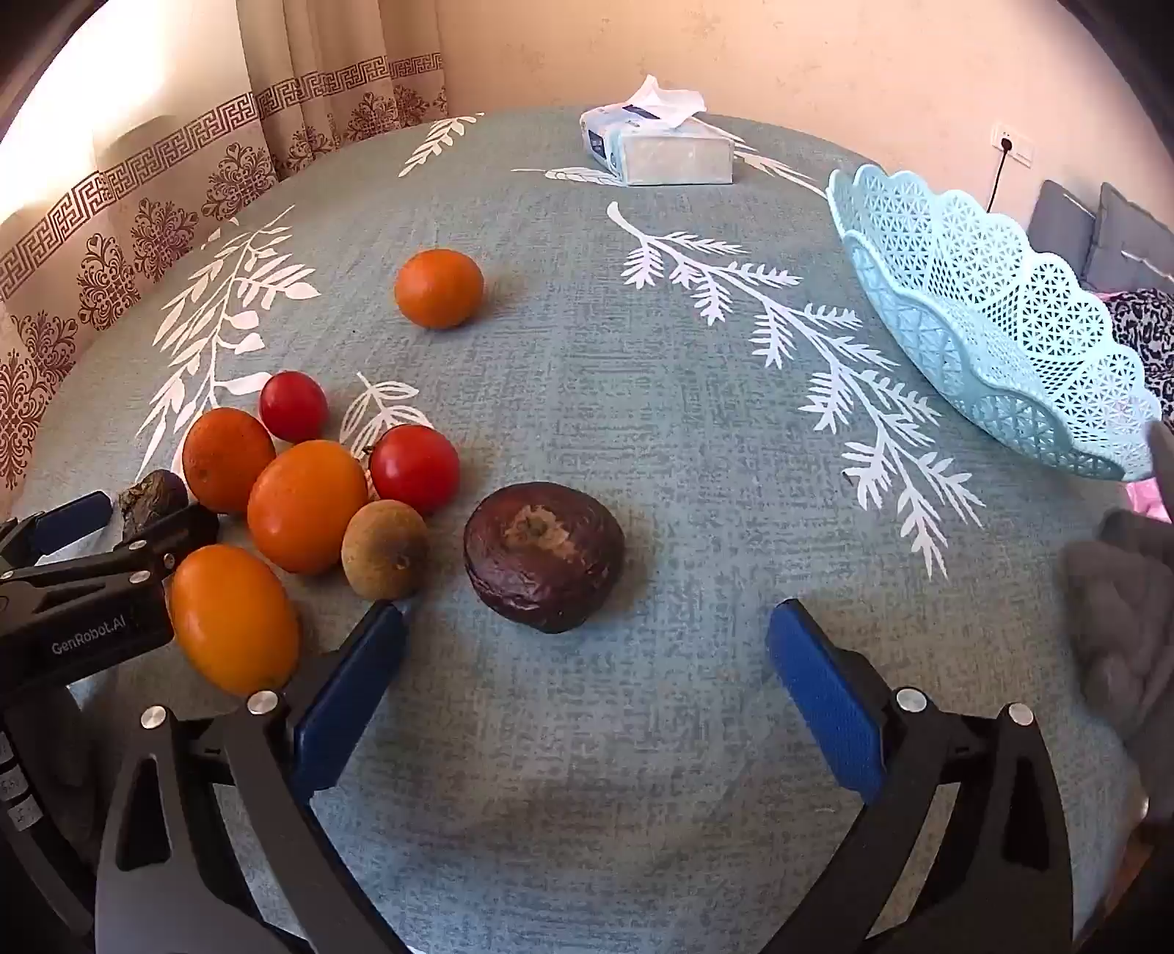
### If you faced the camera, which of your ears, left or right, would be nearer to the small brown fruit near column 385, row 541?
right

### Sliding the small brown fruit near column 385, row 541 straight sideways in the image until it meets the tissue pack, which direction would it travel: right or left?
right

### If the camera fired its flash, would the small brown fruit near column 385, row 541 catch more of that light than the tissue pack?
yes

### If someone wrongly assumed the small brown fruit near column 385, row 541 and the tissue pack were equally far from the camera, would they overestimate or underestimate how big the small brown fruit near column 385, row 541 is compared with the tissue pack?
overestimate

